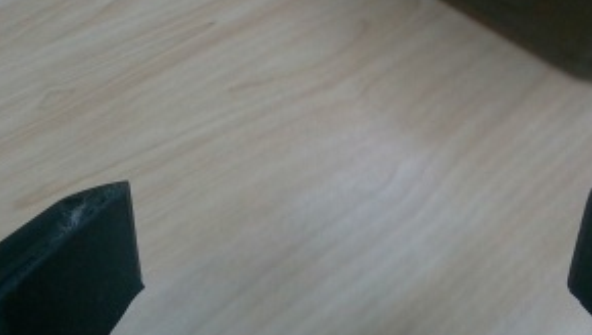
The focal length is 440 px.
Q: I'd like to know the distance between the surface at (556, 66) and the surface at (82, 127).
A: I get 262 mm.
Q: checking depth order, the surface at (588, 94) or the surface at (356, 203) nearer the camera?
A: Going with the surface at (356, 203).
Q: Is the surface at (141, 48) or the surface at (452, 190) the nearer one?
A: The surface at (452, 190) is closer.
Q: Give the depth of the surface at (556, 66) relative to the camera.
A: Looks like 248 mm.
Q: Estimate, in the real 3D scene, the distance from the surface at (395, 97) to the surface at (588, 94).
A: Approximately 105 mm.
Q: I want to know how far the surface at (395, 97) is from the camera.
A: Somewhere near 239 mm.
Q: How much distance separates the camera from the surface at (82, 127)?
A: Somewhere near 235 mm.
